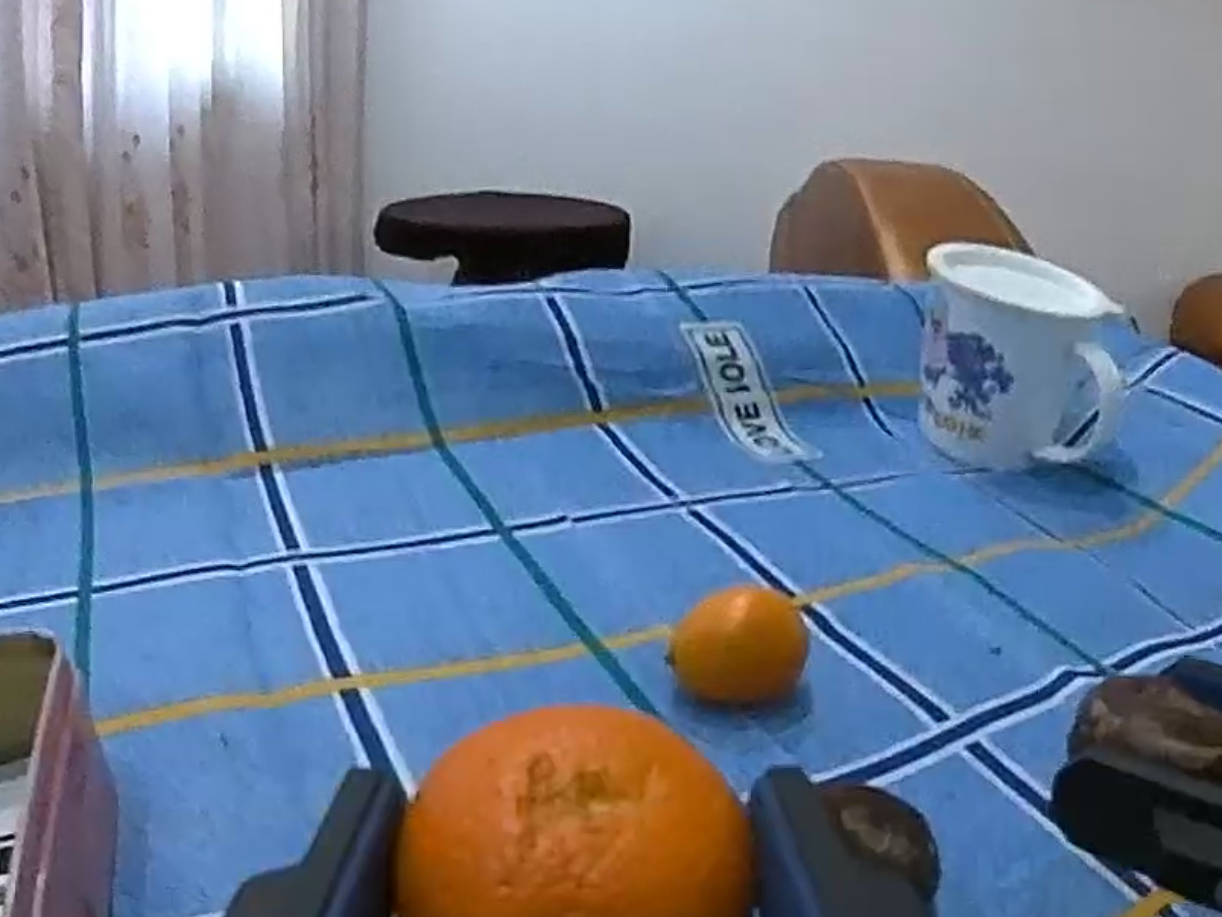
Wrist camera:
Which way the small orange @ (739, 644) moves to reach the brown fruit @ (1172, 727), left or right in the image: right.
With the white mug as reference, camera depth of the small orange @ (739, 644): closer.
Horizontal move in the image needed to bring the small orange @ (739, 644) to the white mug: right.
